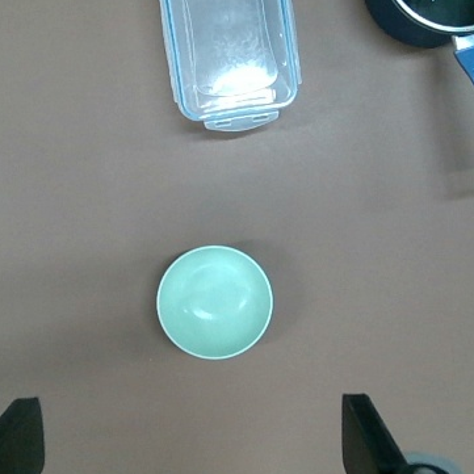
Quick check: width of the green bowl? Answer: 13.6cm
